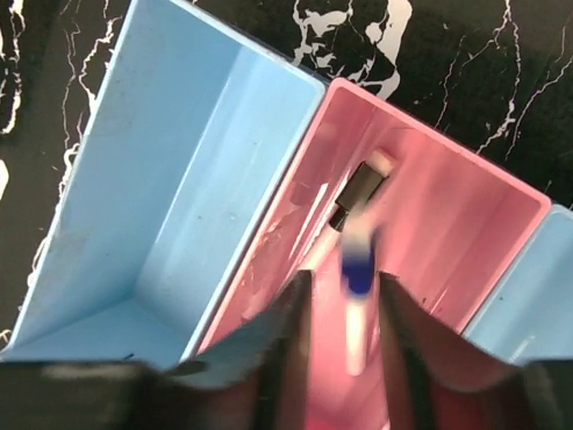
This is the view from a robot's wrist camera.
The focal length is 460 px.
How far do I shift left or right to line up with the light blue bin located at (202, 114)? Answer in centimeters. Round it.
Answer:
left 7
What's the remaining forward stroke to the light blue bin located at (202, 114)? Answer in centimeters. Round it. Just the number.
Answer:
10
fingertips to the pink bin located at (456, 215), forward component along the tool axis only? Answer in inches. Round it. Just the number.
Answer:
2
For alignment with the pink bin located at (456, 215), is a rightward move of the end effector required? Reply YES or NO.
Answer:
YES
